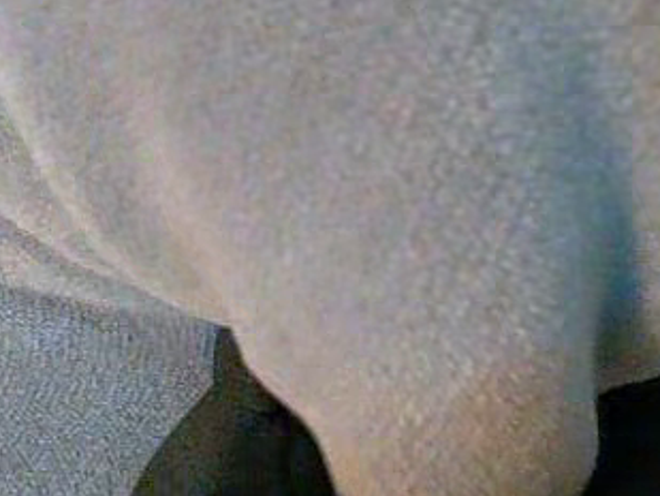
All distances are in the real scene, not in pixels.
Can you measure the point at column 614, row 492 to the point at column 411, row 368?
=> approx. 1.8 cm
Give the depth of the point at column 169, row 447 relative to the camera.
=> approx. 6.6 cm
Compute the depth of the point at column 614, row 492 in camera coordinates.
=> approx. 6.1 cm
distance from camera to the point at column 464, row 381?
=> approx. 5.6 cm
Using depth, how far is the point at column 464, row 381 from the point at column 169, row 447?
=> approx. 2.4 cm
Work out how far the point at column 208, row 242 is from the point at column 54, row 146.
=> approx. 1.4 cm
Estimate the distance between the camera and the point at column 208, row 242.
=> approx. 6.3 cm
